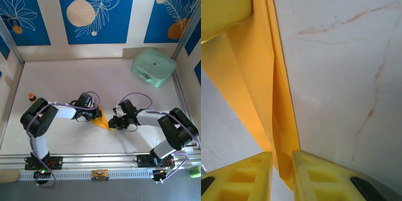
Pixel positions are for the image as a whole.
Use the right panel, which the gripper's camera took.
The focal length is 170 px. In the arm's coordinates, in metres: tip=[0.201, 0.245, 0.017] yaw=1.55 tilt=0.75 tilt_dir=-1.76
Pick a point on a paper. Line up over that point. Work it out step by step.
Paper: at (252, 83)
Going straight down, the gripper lands at: (285, 157)
Offset right in the picture ≈ -0.031 m
Offset up in the picture ≈ 0.038 m
Picture right, in the arm's axes = (cos(yaw), sin(yaw)) = (cos(1.55), sin(1.55)) = (0.021, 1.000)
Picture up, in the arm's axes = (-sin(yaw), cos(yaw)) = (-1.000, 0.021)
Move = offset right × picture right + offset up × picture up = -0.031 × (0.021, 1.000) + 0.038 × (-1.000, 0.021) = (-0.039, -0.030) m
Target = tip + move = (0.201, 0.245) + (-0.039, -0.030) = (0.162, 0.215) m
Length of the move = √((-0.039)² + (-0.030)²) = 0.049 m
Already lined up (within 0.02 m)? 0.049 ≥ 0.02, so no
